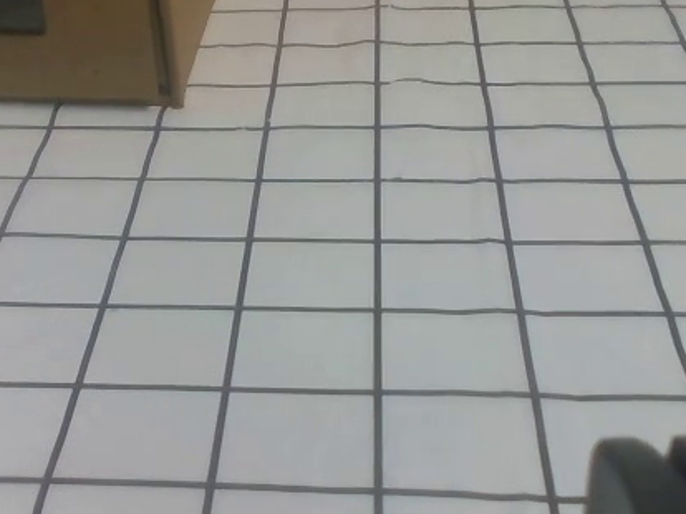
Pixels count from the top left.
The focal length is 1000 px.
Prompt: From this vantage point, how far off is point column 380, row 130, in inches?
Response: 17.2 inches

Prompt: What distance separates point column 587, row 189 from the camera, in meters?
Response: 0.398 meters

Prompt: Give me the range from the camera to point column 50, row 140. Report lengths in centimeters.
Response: 43.1 centimeters

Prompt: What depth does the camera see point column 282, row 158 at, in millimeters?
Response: 418 millimeters

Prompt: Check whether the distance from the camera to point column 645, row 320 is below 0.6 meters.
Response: Yes

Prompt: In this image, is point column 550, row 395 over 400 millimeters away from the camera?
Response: No

